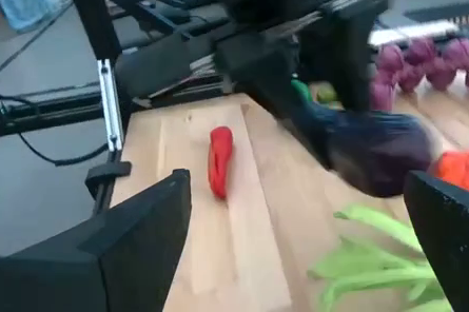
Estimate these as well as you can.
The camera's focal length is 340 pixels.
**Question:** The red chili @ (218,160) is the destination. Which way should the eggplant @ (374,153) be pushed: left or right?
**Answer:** Left.

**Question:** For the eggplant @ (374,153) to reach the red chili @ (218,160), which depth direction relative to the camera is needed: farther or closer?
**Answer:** Farther.

